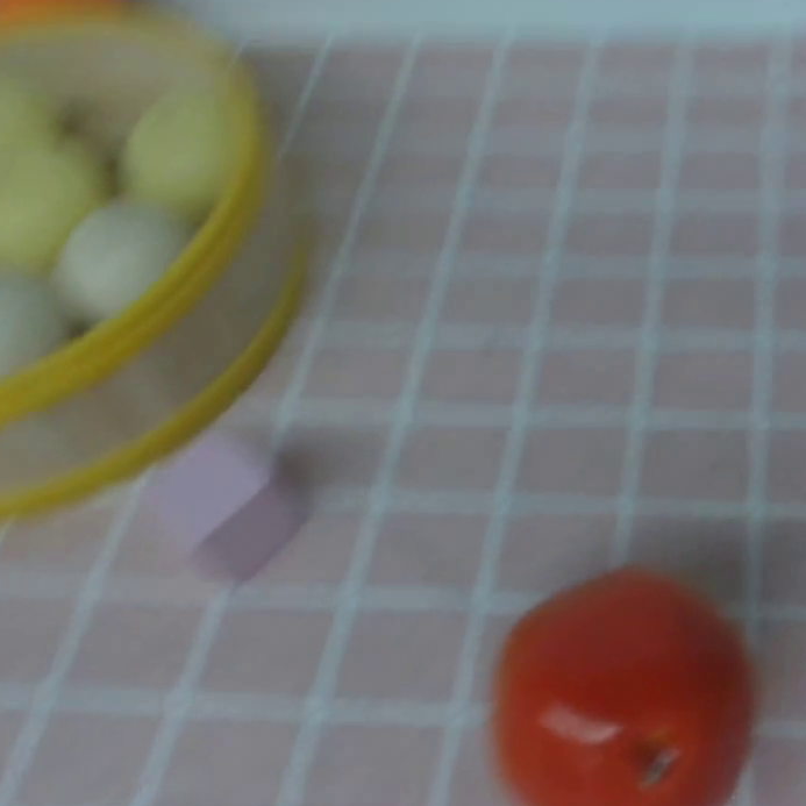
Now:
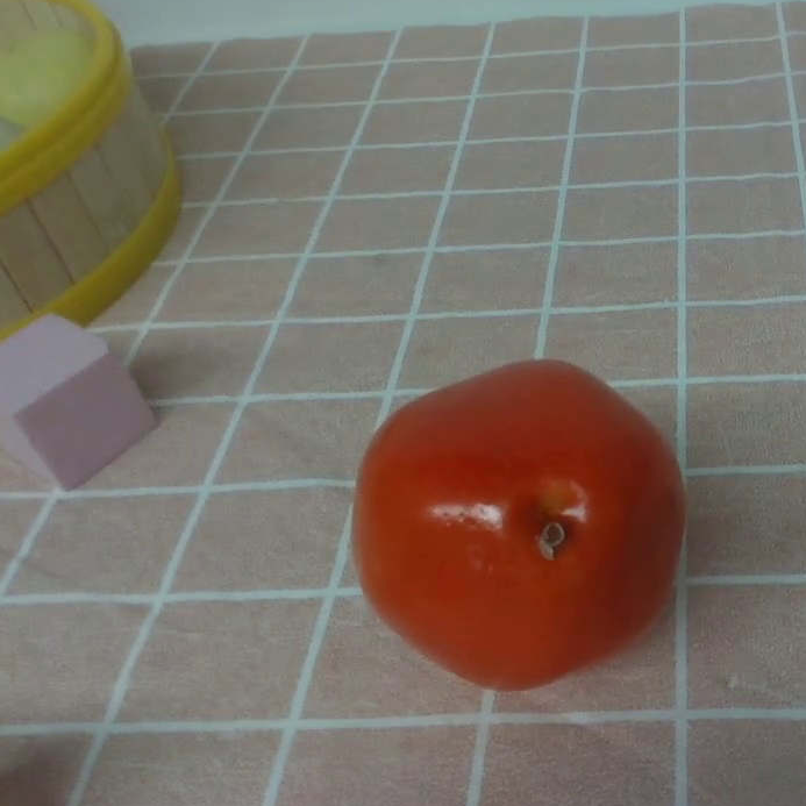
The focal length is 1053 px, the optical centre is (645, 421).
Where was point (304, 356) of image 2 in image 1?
[426, 454]
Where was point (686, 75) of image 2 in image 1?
[777, 129]
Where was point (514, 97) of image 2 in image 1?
[609, 148]
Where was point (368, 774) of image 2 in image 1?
out of view
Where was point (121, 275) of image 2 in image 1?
[262, 353]
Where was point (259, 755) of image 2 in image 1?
out of view
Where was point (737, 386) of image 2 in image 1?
[804, 520]
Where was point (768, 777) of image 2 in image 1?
out of view
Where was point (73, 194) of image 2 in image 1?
[223, 299]
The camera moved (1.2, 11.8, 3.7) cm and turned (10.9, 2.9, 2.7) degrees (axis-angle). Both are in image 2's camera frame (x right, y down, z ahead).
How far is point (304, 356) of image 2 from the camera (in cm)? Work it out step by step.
In image 1: (426, 454)
Lens distortion: small
Corrected for the turn = (426, 454) rotated by (-10.9, -2.9, -2.7) degrees = (370, 672)
Disparity in y = 672 - 356 = 316 px
Pixels from centre = 672 - 421 = 251 px
Depth = (focal length × move down - pixels from centre × move ahead) / disparity = (1053 × 11.8 - 251 × 3.7) / 316 = (12425.4 - 928.7) / 316 = 11496.7 / 316 = 36.4 cm
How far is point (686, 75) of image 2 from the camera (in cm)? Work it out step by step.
In image 1: (777, 129)
Lens distortion: small
Corrected for the turn = (777, 129) rotated by (-10.9, -2.9, -2.7) degrees = (711, 333)
Disparity in y = 333 - 75 = 258 px
Pixels from centre = 333 - 421 = -88 px
Depth = (focal length × move down - pixels from centre × move ahead) / disparity = (1053 × 11.8 - (-88) × 3.7) / 258 = (12425.4 - (-325.6)) / 258 = 12751 / 258 = 49.4 cm
